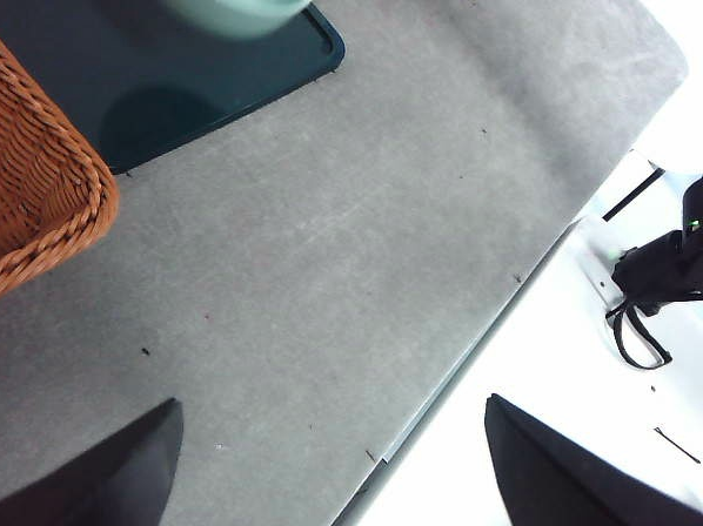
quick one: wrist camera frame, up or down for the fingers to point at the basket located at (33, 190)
up
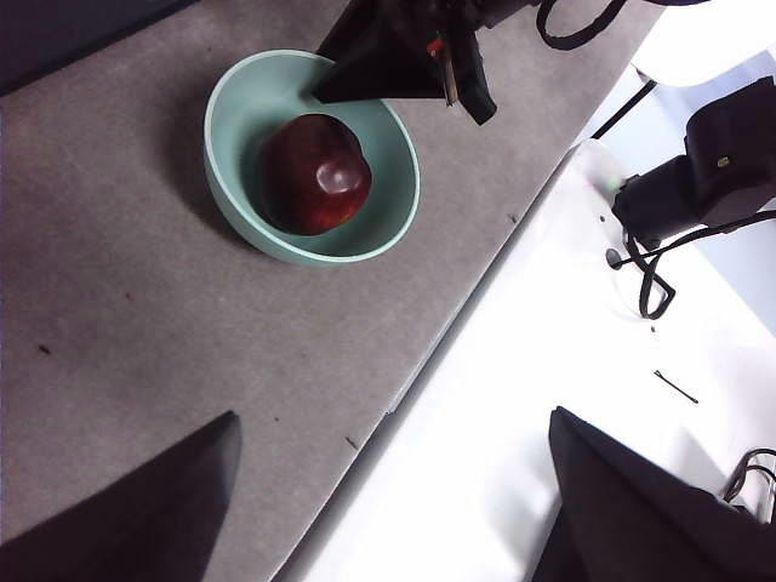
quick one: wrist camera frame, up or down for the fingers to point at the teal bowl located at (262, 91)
up
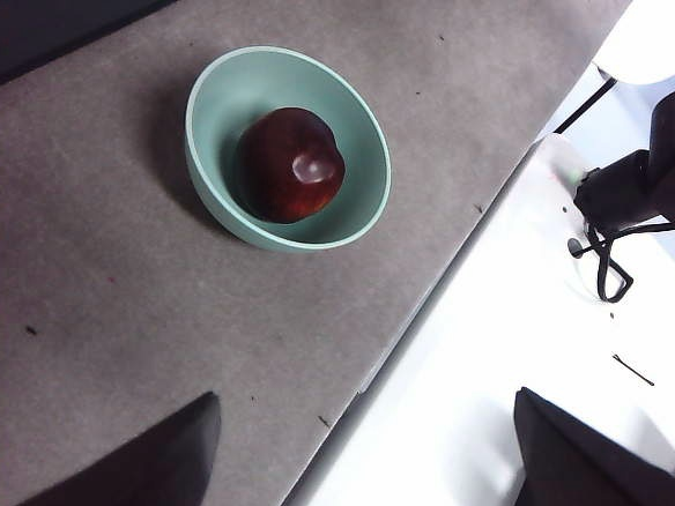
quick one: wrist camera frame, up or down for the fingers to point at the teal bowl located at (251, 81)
up
